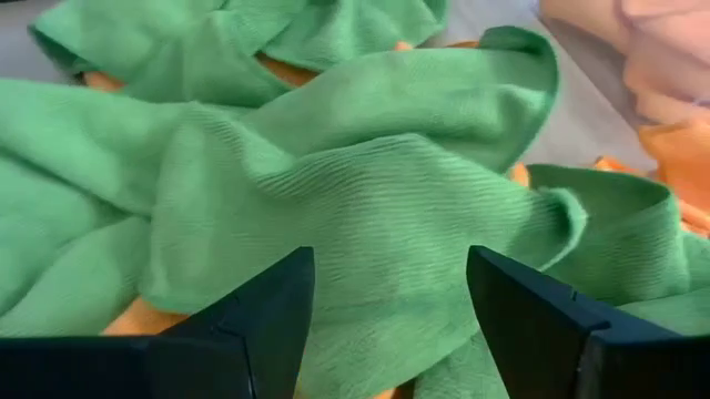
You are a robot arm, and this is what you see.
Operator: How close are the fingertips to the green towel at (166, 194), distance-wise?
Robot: My estimate: 115 mm.
